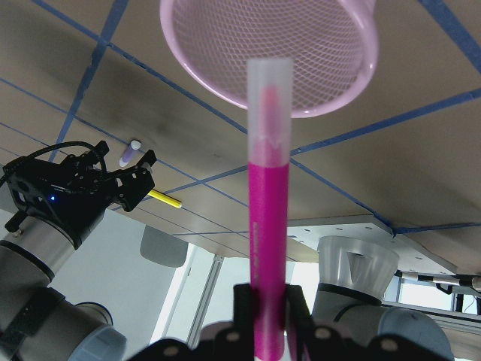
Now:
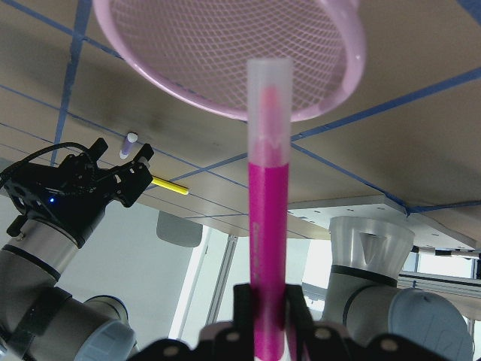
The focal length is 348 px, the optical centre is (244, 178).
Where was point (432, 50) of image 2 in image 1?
[424, 74]
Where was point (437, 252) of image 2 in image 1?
[419, 277]
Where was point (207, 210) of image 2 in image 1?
[197, 227]
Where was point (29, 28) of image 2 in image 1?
[57, 31]
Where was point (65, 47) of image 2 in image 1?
[89, 52]
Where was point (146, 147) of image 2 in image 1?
[150, 153]
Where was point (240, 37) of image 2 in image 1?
[266, 45]
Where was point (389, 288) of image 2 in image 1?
[375, 307]
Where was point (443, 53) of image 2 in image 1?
[433, 78]
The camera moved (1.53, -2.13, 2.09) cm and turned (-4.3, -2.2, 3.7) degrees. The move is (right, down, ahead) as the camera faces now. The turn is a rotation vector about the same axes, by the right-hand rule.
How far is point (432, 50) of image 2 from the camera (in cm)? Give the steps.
Same point in image 1: (424, 74)
Lens distortion: small
With the camera's turn undone = (424, 74) rotated by (4.3, 2.2, -3.7) degrees = (438, 30)
Shift in y = 30 - 50 = -20 px
Pixels from centre = 30 - 178 = -148 px
Depth = (focal length * move down - pixels from centre * move ahead) / shift = (348 * (-2.13) - (-148) * 2.09) / (-20) = (-741.24 - (-309.32)) / (-20) = -431.92 / (-20) = 21.6 cm
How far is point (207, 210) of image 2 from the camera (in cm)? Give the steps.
Same point in image 1: (197, 227)
Lens distortion: small
With the camera's turn undone = (197, 227) rotated by (4.3, 2.2, -3.7) degrees = (213, 203)
Shift in y = 203 - 210 = -7 px, too small to triangulate
Estimated depth: about 105.4 cm
